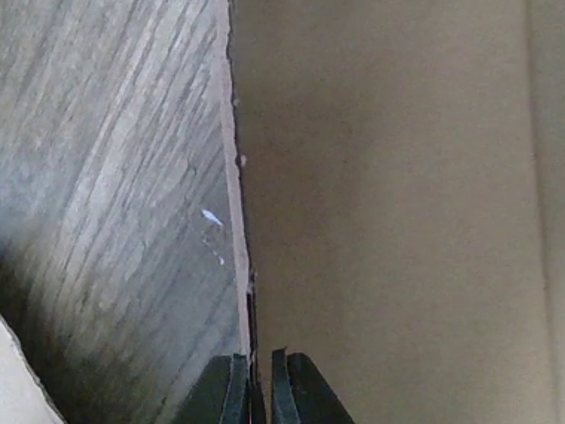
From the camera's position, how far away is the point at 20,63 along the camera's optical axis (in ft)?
0.995

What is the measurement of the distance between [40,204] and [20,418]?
122 mm

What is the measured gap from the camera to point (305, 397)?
77 mm

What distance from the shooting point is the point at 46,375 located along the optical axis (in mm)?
310

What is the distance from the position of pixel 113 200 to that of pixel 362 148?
130mm

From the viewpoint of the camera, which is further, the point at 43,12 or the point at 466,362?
the point at 43,12

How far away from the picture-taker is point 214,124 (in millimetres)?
229

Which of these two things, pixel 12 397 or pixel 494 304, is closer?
pixel 494 304

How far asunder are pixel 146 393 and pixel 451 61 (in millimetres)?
192

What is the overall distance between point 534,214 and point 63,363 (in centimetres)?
24.1

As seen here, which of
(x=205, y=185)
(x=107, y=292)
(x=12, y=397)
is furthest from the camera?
(x=12, y=397)

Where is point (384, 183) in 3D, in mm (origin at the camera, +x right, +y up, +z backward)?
(33, 9, -189)

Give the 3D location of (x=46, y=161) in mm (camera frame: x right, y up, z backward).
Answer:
(-122, 26, -296)

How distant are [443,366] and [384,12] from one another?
0.112m

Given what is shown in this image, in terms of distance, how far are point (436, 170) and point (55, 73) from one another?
202 millimetres

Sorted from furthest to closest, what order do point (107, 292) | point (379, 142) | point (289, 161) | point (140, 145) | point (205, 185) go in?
point (107, 292), point (140, 145), point (205, 185), point (289, 161), point (379, 142)

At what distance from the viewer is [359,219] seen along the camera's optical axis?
19.5 cm

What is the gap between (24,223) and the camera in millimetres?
312

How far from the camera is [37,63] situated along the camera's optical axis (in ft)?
0.966

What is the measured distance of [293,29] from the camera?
0.204 metres

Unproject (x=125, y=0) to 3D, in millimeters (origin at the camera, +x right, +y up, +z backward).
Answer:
(-70, 95, -253)

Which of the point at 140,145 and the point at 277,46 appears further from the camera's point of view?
the point at 140,145

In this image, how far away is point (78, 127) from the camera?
0.916 feet
